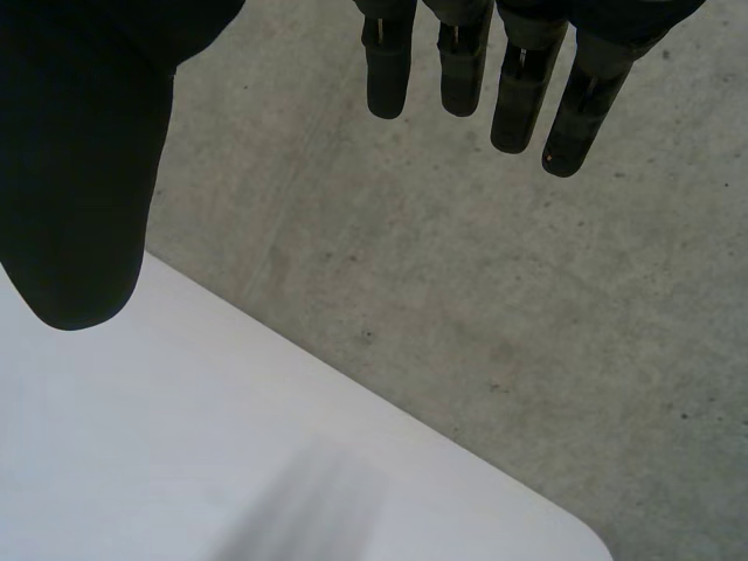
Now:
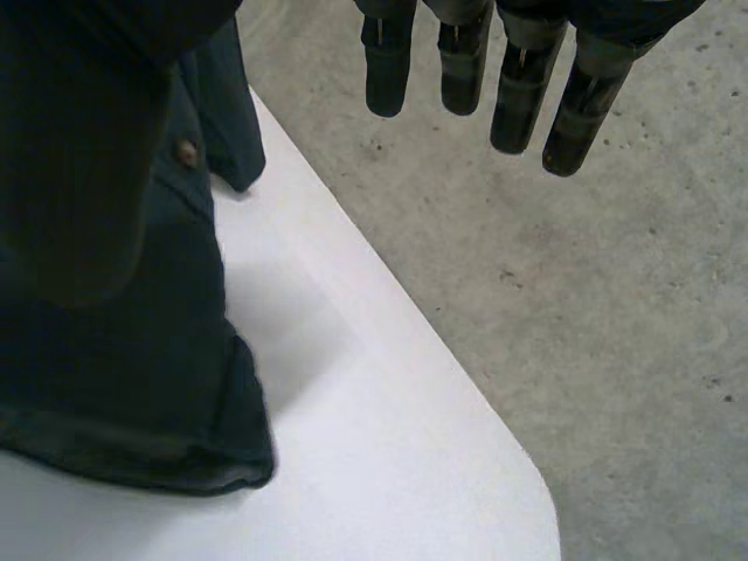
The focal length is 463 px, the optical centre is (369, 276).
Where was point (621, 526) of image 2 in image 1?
[666, 541]
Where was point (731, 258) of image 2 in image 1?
[633, 322]
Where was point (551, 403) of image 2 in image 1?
[568, 466]
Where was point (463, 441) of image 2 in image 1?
[514, 529]
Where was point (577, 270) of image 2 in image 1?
[540, 366]
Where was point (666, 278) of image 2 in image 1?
[600, 349]
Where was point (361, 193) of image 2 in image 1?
[368, 367]
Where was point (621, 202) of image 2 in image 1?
[546, 311]
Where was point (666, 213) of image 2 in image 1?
[578, 308]
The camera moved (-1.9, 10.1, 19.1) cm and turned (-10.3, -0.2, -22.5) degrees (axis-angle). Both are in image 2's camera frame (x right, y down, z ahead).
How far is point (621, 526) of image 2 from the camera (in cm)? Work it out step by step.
In image 1: (666, 541)
Lens distortion: small
Without the rotation = (666, 541) rotated by (10.3, 0.2, 22.5) degrees = (542, 524)
Parallax in x = 542 − 621 = -79 px
Pixels from centre = 542 − 369 = 173 px
Depth = (focal length × move right − pixels from centre × move ahead) / parallax = (463 × (-1.9) − 173 × 19.1) / (-79) = (-879.7 − 3304.3) / (-79) = -4184 / (-79) = 53.0 cm
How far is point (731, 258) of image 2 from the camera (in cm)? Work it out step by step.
In image 1: (633, 322)
Lens distortion: small
Without the rotation = (633, 322) rotated by (10.3, 0.2, 22.5) degrees = (608, 337)
Parallax in x = 608 − 731 = -123 px
Pixels from centre = 608 − 369 = 239 px
Depth = (focal length × move right − pixels from centre × move ahead) / parallax = (463 × (-1.9) − 239 × 19.1) / (-123) = (-879.7 − 4564.9) / (-123) = -5444.6 / (-123) = 44.3 cm
